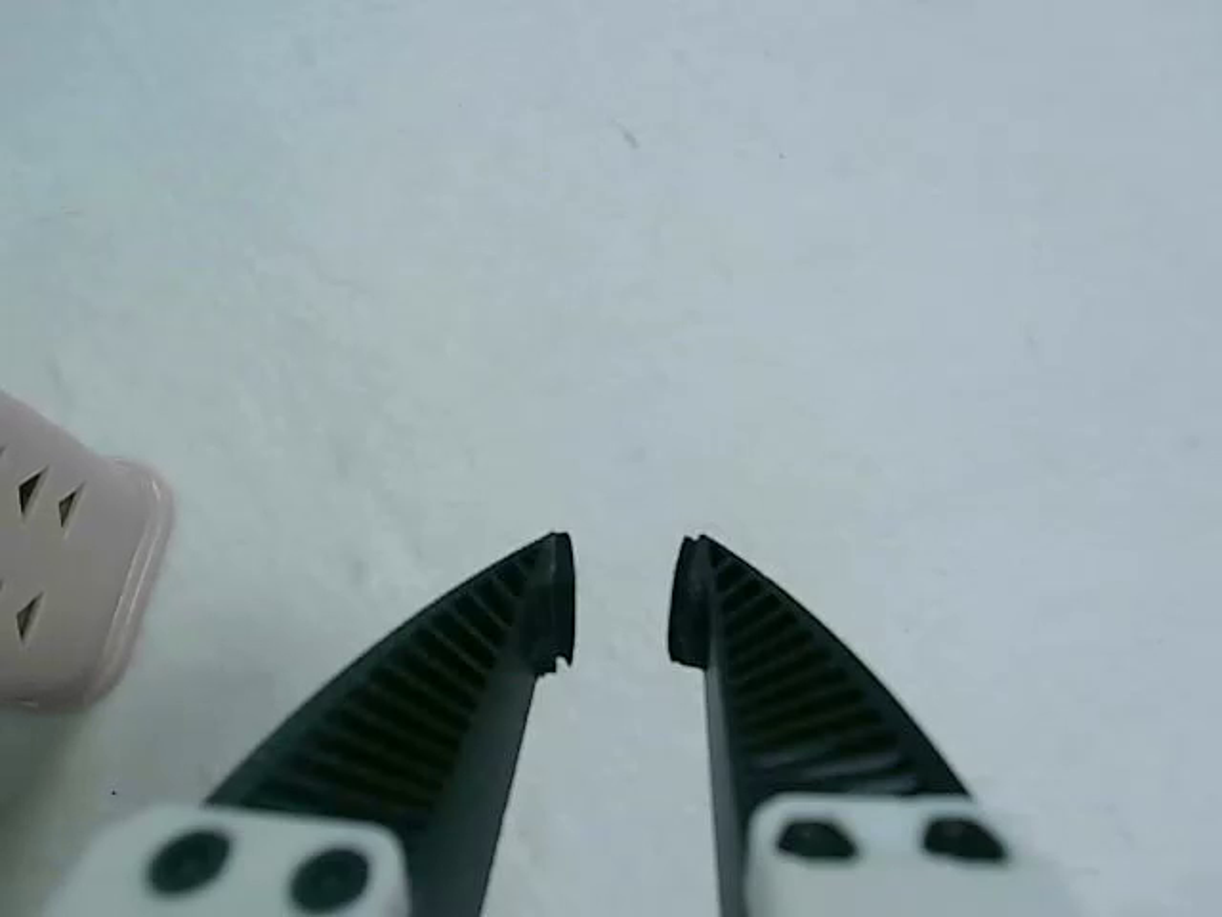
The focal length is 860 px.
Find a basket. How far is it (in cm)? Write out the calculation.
Pixel: (67, 554)
Edges: (86, 447), (86, 703)
Apparent span = 703 − 447 = 256 px
Real span ≈ 7.0 cm
Depth = focal length × real span / apparent span = 860 × 7.0 / 256 = 23.5 cm
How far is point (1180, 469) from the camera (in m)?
0.292
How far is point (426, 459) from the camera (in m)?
0.272
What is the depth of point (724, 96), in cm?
32.7
